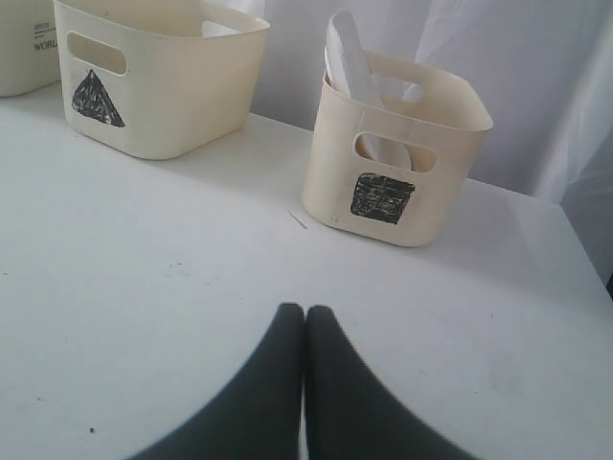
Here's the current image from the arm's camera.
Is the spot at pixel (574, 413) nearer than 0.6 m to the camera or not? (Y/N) Y.
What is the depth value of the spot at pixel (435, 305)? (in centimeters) 43.6 cm.
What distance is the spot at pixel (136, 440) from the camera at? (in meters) 0.274 m.
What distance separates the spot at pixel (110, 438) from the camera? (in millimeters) 272 mm.
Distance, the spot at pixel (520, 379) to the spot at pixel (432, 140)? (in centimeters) 21.1 cm.
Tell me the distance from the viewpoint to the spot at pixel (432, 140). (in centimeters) 42.8 cm.
